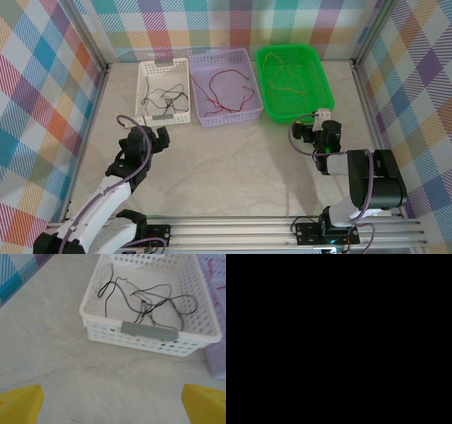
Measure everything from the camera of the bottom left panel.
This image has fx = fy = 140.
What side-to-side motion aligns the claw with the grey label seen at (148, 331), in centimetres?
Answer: 5.0 to the right
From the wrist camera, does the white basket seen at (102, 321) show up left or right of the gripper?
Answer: left
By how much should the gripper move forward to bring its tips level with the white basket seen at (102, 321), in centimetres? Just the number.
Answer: 11.4
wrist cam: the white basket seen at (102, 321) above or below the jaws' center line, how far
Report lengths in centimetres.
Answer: 1.0 up
